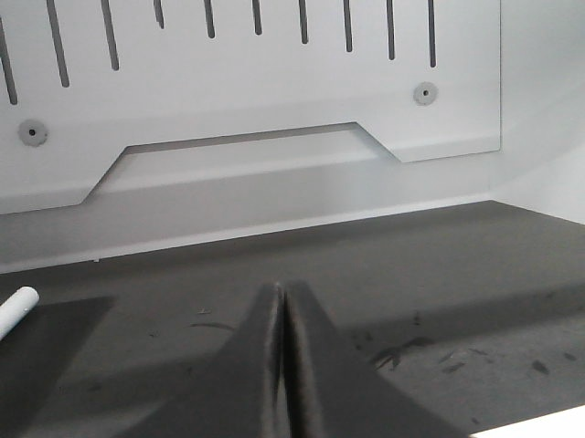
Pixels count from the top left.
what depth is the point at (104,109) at Estimated at 920 mm.
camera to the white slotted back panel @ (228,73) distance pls I'd estimate 952 mm.
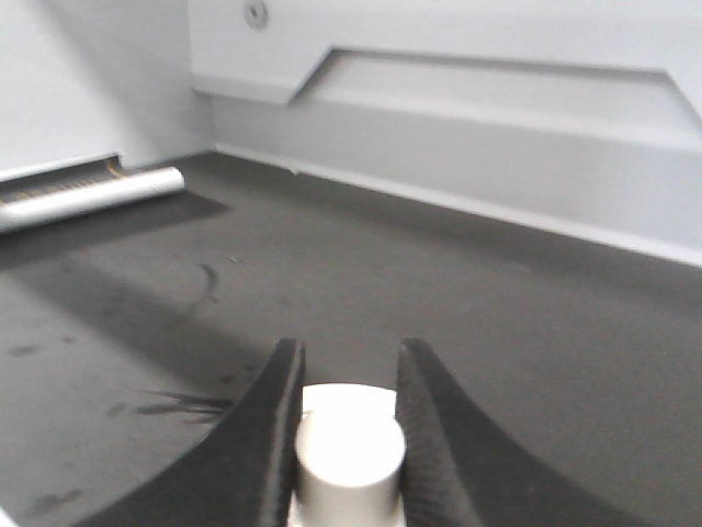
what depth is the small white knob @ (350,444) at Estimated at 93 mm.
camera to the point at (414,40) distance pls I'd estimate 841 mm.
